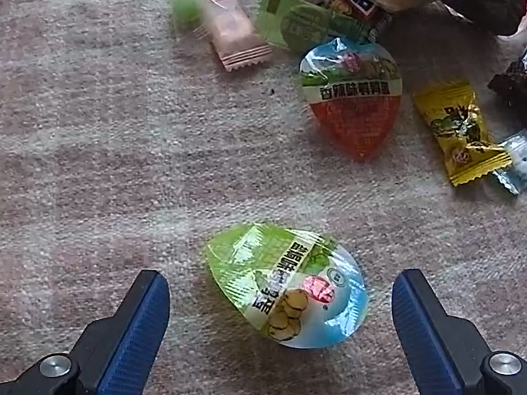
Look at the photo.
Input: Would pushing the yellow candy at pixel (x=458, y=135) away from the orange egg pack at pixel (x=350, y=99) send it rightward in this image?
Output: yes
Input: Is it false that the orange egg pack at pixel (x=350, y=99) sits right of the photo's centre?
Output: no
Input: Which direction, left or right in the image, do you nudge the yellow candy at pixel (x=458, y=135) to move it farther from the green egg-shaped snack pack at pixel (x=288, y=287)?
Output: right
